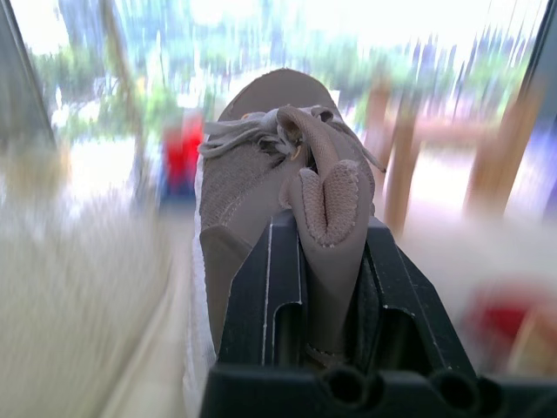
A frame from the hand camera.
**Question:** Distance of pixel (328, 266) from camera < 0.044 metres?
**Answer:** no

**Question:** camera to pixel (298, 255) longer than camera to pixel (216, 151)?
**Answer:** no

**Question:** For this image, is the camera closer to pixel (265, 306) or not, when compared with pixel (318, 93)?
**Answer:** yes

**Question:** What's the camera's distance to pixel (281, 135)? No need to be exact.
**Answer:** about 0.13 metres

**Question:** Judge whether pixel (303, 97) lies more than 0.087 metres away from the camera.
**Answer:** yes

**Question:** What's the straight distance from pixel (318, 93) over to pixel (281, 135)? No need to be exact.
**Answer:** about 0.06 metres

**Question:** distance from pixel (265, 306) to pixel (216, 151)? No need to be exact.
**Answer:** about 0.11 metres

